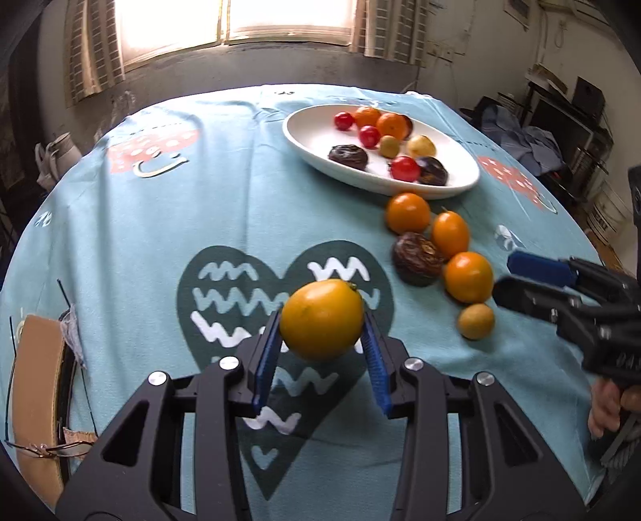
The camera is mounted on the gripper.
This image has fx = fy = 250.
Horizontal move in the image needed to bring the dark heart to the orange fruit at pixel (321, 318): right.
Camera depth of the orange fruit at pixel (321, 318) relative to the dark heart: closer.
